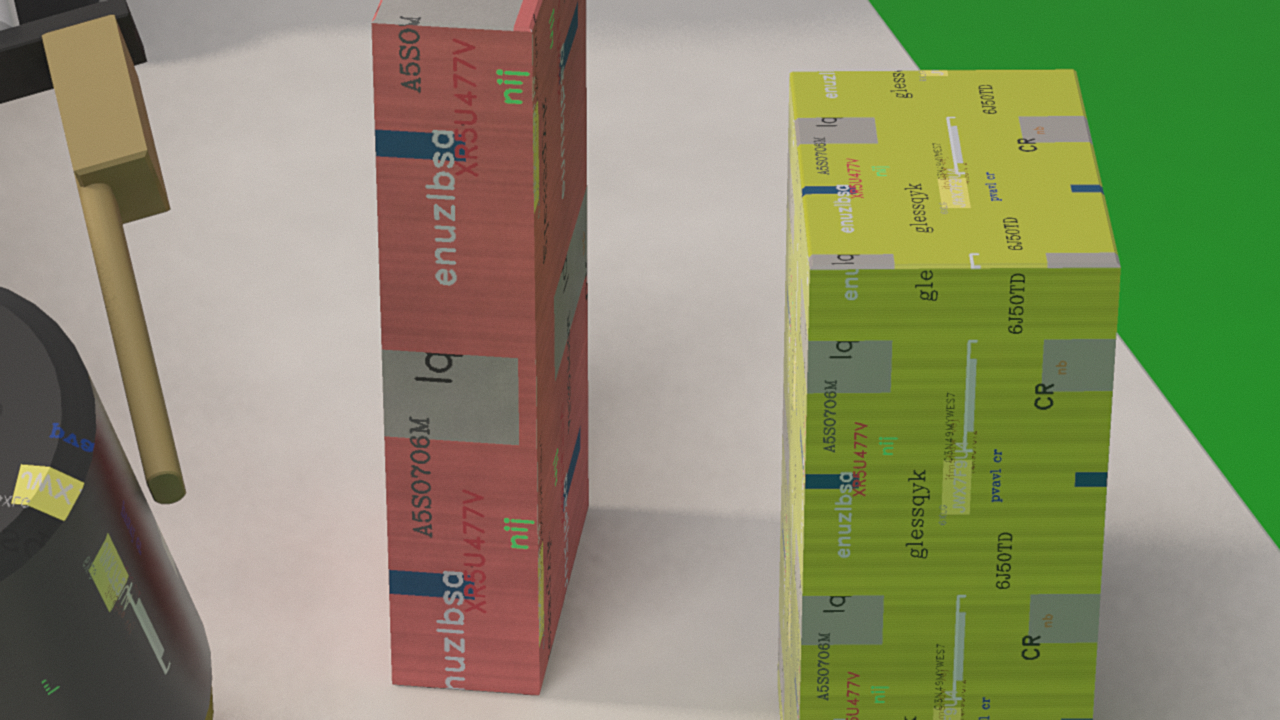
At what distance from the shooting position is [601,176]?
1.371m

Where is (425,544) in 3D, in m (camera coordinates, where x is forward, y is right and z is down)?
(1.109, -0.053, 0.045)

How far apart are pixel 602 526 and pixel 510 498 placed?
0.331ft

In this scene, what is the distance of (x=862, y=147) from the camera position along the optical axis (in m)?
1.012

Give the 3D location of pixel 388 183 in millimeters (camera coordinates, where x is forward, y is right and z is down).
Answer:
(1060, -59, -41)

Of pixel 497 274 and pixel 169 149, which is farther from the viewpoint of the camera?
pixel 169 149

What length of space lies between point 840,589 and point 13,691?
0.601 ft

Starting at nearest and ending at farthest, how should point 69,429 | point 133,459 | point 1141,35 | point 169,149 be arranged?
point 69,429
point 133,459
point 169,149
point 1141,35

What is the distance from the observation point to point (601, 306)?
4.268ft

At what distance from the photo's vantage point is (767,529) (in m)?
1.196

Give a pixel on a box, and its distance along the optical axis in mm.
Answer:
(481, 331), 1077 mm

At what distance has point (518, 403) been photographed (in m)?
1.085

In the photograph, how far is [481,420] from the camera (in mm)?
1089

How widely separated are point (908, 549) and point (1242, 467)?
151.6 cm

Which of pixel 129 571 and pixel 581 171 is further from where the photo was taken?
pixel 581 171

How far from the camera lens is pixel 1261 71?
9.579 ft

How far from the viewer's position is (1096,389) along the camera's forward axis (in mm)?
980

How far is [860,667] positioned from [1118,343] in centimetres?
29.1
